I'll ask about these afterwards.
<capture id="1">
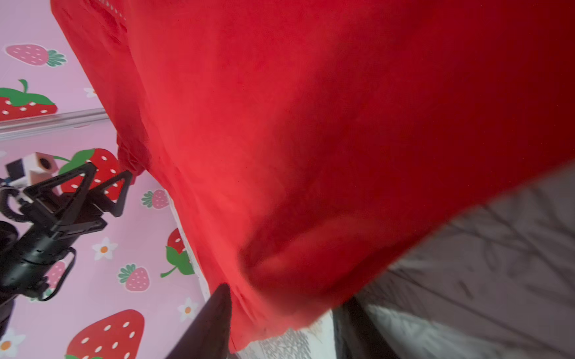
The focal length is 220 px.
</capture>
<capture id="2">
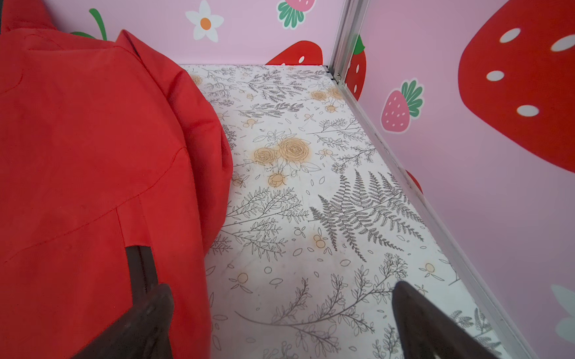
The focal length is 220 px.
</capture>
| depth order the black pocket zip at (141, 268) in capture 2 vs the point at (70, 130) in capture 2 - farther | The point at (70, 130) in capture 2 |
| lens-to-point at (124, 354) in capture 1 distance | 632 millimeters |
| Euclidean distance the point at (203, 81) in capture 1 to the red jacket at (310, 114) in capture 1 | 54 millimeters |
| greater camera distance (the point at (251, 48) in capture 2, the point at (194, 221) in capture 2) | The point at (251, 48) in capture 2 |
